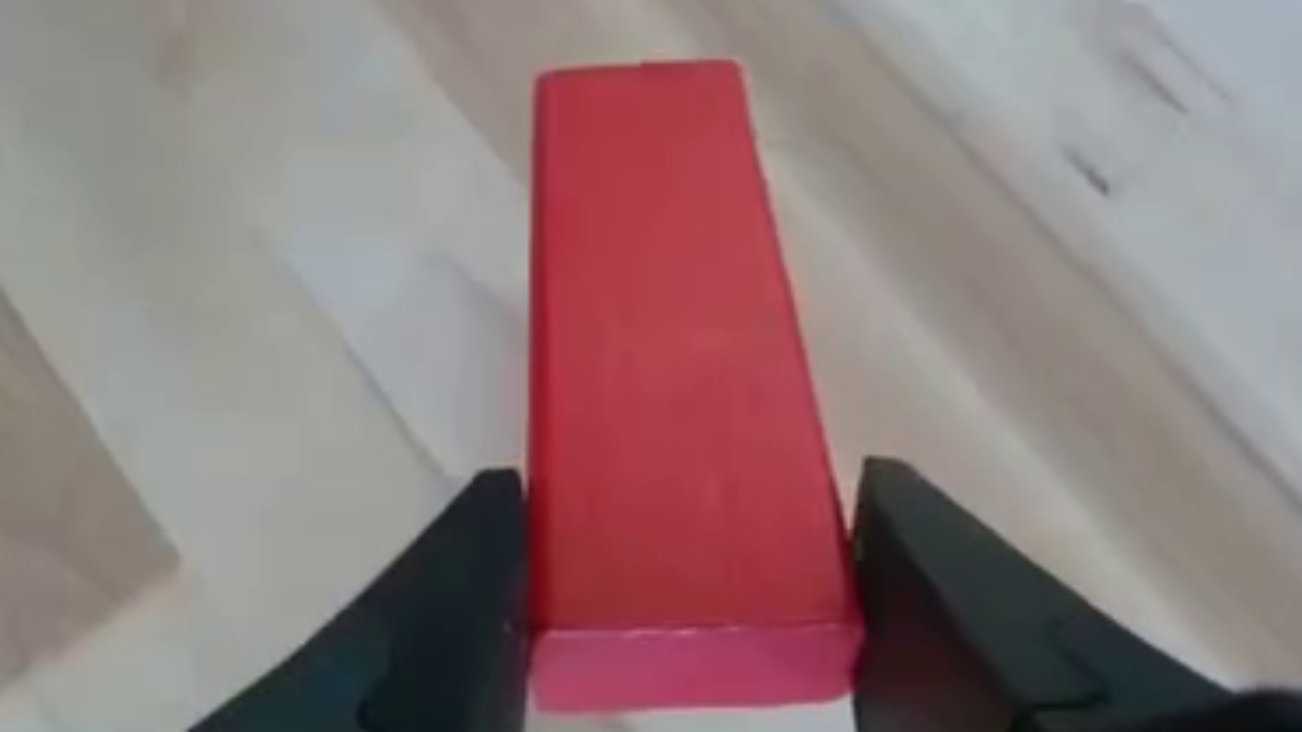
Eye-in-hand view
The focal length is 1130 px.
Does the red block measure wider than 6 cm across?
Answer: no
